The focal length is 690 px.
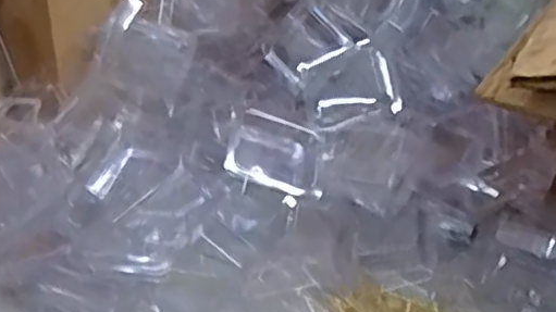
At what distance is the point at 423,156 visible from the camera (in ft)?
2.108

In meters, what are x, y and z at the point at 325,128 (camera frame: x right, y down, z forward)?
(0.044, -0.026, 0.676)

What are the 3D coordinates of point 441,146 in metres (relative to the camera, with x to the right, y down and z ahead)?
(0.146, -0.009, 0.644)

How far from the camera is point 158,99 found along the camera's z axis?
65.2cm

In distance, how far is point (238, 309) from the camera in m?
0.553

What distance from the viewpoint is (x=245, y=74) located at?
0.730 m

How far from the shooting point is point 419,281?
1.908ft

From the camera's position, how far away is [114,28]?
643 millimetres

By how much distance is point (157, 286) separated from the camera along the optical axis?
541 millimetres

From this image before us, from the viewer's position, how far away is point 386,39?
70.9 cm

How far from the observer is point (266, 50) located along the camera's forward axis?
0.710 m
